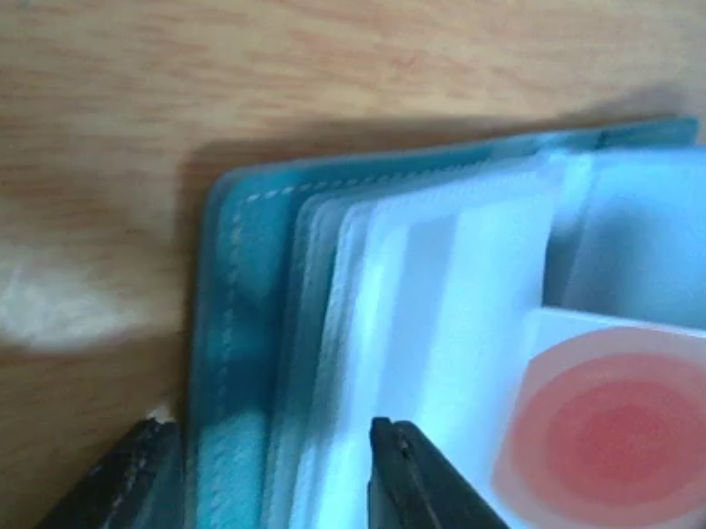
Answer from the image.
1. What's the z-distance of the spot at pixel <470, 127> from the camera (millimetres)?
126 millimetres
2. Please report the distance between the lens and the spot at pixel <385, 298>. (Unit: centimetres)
9.9 centimetres
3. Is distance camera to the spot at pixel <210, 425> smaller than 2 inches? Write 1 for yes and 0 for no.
0
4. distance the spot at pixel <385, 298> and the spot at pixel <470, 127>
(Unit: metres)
0.043 metres
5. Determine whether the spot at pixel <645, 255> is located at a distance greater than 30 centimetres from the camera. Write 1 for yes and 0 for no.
0
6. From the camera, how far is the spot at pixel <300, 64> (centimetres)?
9.3 centimetres
